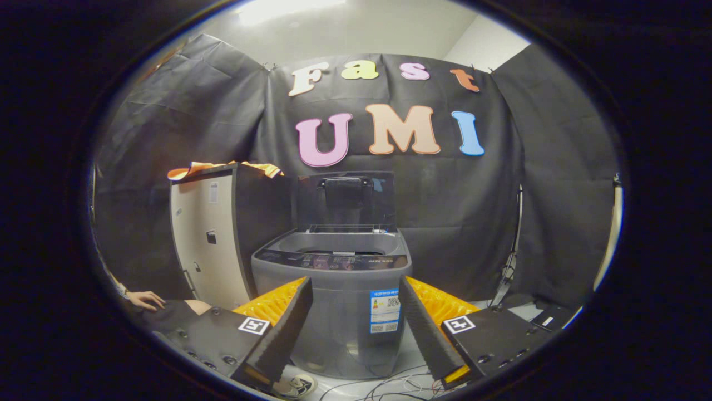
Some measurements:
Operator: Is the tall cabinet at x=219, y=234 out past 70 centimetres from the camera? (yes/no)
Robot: No
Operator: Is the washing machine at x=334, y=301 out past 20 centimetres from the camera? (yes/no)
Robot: Yes
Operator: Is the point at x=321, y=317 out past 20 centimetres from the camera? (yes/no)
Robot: Yes
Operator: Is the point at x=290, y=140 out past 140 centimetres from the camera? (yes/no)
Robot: No
